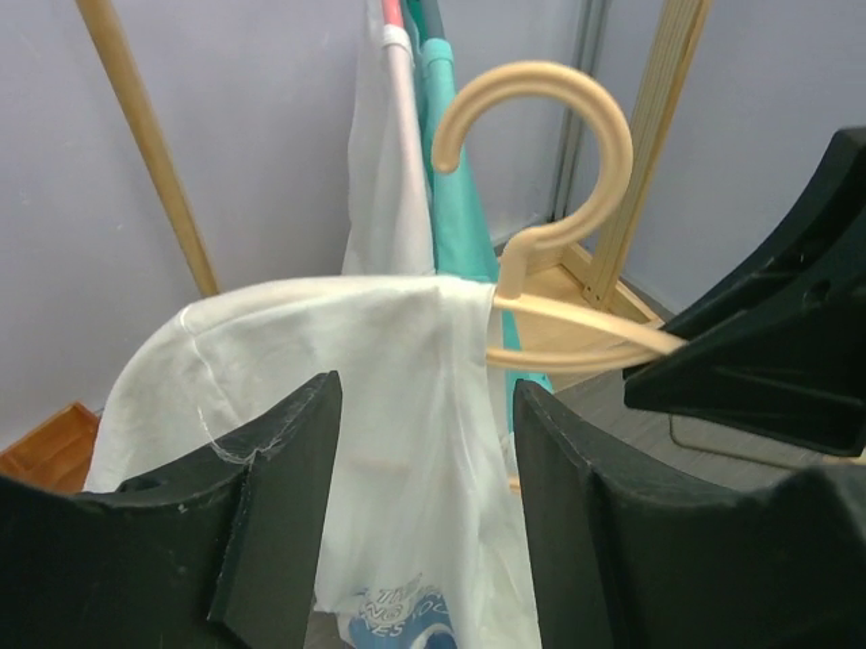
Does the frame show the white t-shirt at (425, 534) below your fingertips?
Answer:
yes
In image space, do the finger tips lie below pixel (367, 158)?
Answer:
yes
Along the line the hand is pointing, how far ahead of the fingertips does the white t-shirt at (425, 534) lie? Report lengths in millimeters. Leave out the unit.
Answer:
13
